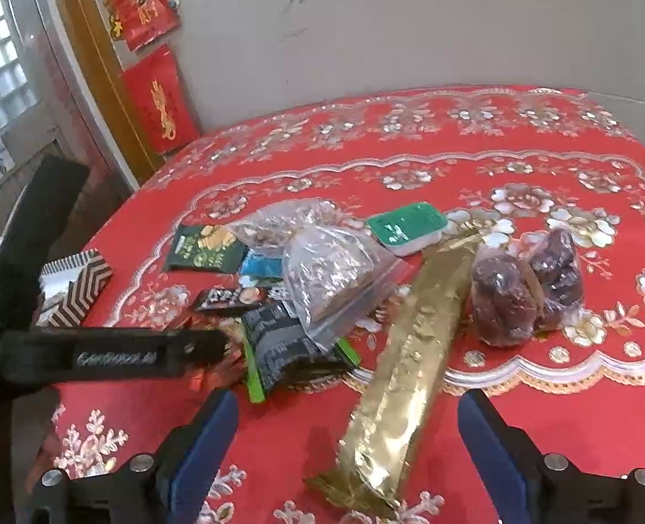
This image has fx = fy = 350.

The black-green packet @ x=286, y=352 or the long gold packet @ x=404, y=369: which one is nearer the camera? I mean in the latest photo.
long gold packet
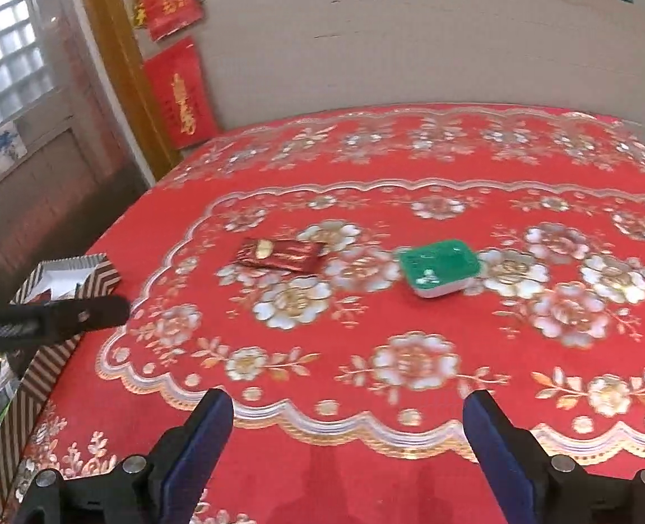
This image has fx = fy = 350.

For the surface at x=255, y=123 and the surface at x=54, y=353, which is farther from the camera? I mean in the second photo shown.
surface at x=255, y=123
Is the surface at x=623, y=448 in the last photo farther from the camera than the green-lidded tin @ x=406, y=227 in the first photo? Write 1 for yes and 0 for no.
0
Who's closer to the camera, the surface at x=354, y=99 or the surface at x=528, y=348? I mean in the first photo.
surface at x=528, y=348
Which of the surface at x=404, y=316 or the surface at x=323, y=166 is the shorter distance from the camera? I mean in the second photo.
surface at x=404, y=316
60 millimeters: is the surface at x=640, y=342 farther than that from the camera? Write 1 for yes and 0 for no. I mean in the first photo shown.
1
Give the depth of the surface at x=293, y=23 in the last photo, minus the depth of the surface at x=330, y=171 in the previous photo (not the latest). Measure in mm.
156
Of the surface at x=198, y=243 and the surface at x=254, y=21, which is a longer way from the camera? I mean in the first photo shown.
surface at x=254, y=21
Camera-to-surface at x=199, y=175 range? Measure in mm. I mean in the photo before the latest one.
519
